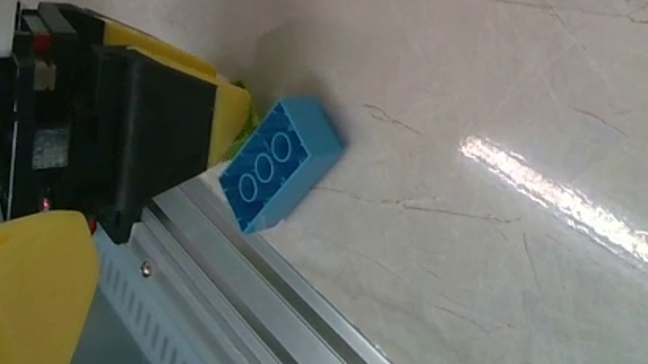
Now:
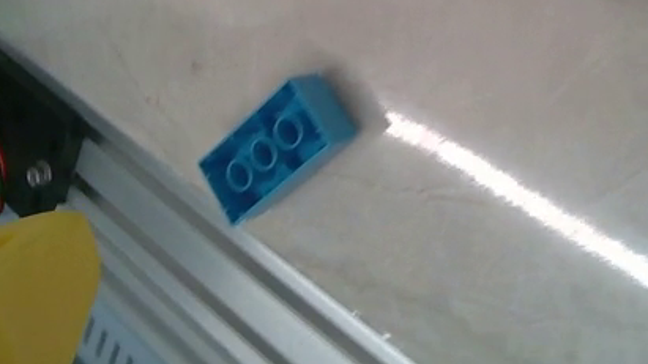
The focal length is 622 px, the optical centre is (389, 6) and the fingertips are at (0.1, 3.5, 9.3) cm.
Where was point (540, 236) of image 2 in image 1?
[496, 243]
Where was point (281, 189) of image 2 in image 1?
[280, 201]
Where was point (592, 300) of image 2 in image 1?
[542, 306]
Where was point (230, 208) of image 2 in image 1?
[243, 218]
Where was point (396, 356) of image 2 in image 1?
[382, 361]
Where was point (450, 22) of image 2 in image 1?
[413, 43]
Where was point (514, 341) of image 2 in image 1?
[478, 349]
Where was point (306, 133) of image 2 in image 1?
[294, 147]
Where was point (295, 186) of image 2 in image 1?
[298, 200]
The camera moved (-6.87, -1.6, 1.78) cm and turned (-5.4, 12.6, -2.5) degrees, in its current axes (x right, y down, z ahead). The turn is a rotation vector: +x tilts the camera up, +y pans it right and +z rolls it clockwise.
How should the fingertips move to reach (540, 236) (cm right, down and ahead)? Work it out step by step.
Same point in image 1: (496, 243)
Lens distortion: small
Corrected for the turn = (496, 243) rotated by (5.4, -12.6, 2.5) degrees = (348, 177)
Shift in x = 348 − 540 = -192 px
Pixels from centre = 348 − 389 = -41 px
Depth = (focal length × move right − pixels from centre × move ahead) ÷ shift = (622 × (-6.87) − (-41) × 1.78) ÷ (-192) = (-4273.14 − (-72.98)) ÷ (-192) = -4200.16 ÷ (-192) = 21.9 cm
Right of the camera = (x − centre x) × depth ÷ focal length = (540 − 389) × 21.9 ÷ 622 = 5.3 cm
Down from the camera = (y − centre y) × depth ÷ focal length = (236 − 6) × 21.9 ÷ 622 = 8.1 cm
Offset = (right, down, depth) − fingertips = (5.3, 8.1, 21.9) − (0.1, 3.5, 9.3) = (5.2, 4.6, 12.6) cm
Is that point where the fingertips would close? no
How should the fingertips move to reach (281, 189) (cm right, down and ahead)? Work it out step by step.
Same point in image 1: (280, 201)
Lens distortion: small
Corrected for the turn = (280, 201) rotated by (5.4, -12.6, 2.5) degrees = (128, 141)
Shift in x = 128 − 281 = -153 px
Pixels from centre = 128 − 389 = -261 px
Depth = (focal length × move right − pixels from centre × move ahead) ÷ shift = (622 × (-6.87) − (-261) × 1.78) ÷ (-153) = (-4273.14 − (-464.58)) ÷ (-153) = -3808.56 ÷ (-153) = 24.9 cm
Right of the camera = (x − centre x) × depth ÷ focal length = (281 − 389) × 24.9 ÷ 622 = -4.3 cm
Down from the camera = (y − centre y) × depth ÷ focal length = (189 − 6) × 24.9 ÷ 622 = 7.3 cm
Offset = (right, down, depth) − fingertips = (-4.3, 7.3, 24.9) − (0.1, 3.5, 9.3) = (-4.4, 3.8, 15.6) cm
Is that point where the fingertips would close? no
